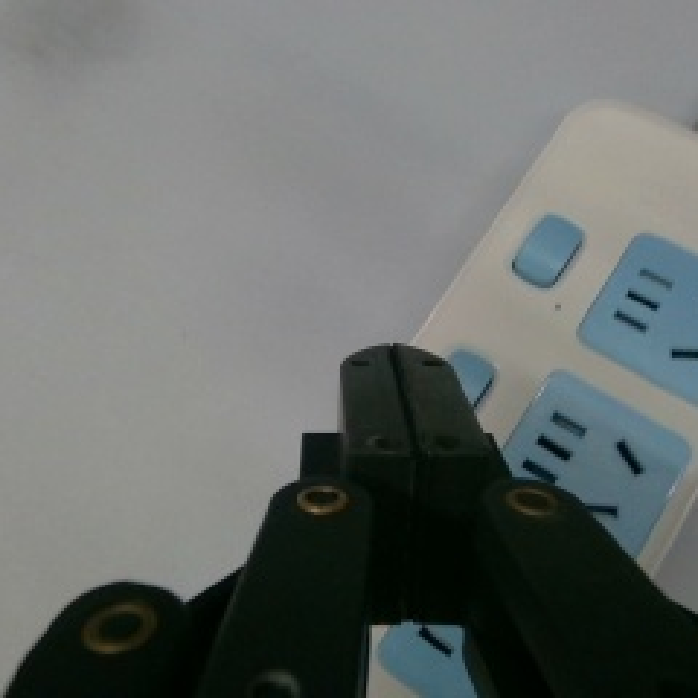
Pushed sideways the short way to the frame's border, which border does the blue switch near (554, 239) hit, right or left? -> right
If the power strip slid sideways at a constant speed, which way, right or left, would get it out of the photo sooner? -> right
